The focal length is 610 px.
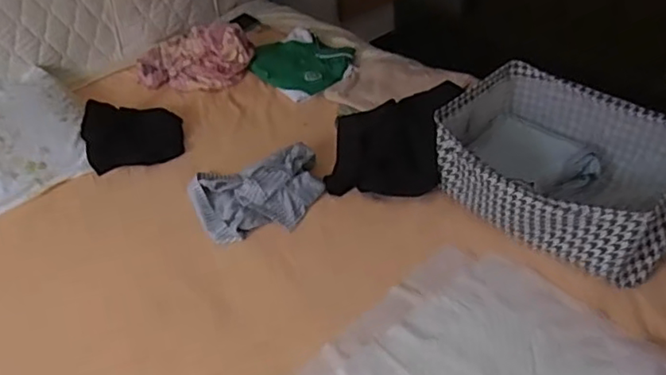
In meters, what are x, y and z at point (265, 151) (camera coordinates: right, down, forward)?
(-0.173, -0.092, 1.537)

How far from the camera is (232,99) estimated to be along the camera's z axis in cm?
175.6

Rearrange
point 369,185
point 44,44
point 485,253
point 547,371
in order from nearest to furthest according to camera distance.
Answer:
point 547,371 < point 485,253 < point 369,185 < point 44,44

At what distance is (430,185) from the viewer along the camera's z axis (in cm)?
134.7

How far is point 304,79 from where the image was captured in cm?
180.6

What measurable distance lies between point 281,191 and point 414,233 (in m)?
0.313

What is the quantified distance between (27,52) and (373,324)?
1300 millimetres

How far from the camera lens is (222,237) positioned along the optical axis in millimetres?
1292

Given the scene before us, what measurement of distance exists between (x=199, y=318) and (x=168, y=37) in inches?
46.57

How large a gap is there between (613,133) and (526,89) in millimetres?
223

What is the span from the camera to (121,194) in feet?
4.859

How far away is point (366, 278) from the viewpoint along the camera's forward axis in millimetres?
1263

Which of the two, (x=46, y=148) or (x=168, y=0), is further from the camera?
(x=168, y=0)

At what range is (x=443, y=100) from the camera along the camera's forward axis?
1.328 m

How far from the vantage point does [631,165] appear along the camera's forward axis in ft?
4.568

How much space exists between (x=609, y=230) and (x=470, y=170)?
296 mm

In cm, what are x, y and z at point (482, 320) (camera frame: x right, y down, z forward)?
(27.0, 24.1, 109.4)

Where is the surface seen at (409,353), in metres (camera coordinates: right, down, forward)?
(0.132, 0.287, 1.044)

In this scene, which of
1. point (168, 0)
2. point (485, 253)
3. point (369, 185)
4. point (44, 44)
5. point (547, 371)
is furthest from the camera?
point (168, 0)

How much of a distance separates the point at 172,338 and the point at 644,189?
3.558 feet

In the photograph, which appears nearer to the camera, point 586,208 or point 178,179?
point 586,208

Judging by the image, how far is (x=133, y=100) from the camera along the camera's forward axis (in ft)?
5.705

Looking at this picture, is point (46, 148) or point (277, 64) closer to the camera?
point (46, 148)
